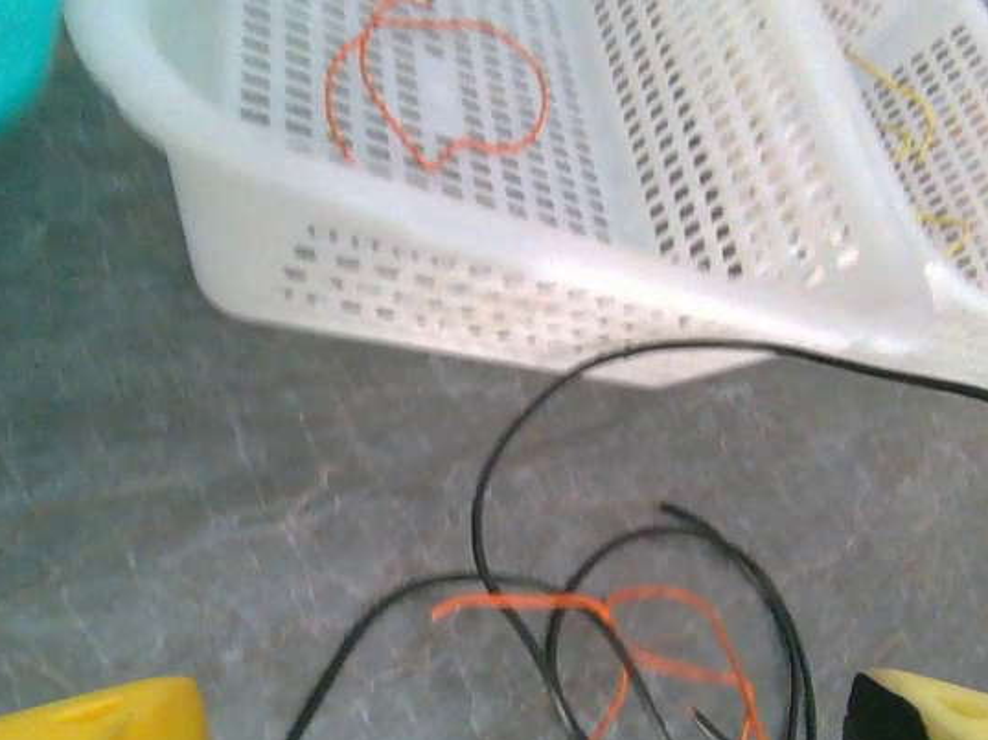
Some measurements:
Operator: Does hugging the right side of the frame give less or more clearance from the white basket located at (707, 188) than hugging the left side?
A) more
B) less
Robot: B)
Operator: As a diptych made by cutting this image in two, which panel omits the part of the white basket located at (707, 188), left or right?
A) right
B) left
Robot: B)
